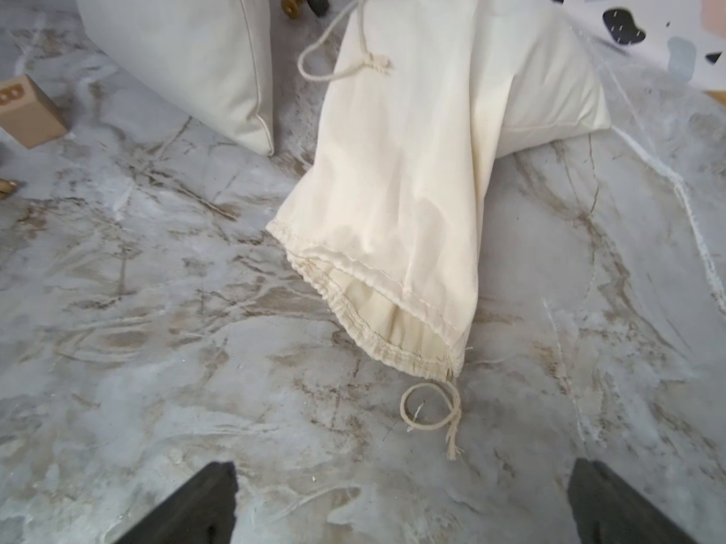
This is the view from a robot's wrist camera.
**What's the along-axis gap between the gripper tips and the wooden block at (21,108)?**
8.2 in

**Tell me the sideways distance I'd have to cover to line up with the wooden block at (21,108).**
10.8 in to the left

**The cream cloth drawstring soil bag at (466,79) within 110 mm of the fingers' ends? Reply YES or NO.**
NO

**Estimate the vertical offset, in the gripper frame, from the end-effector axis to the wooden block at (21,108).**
2.9 in up

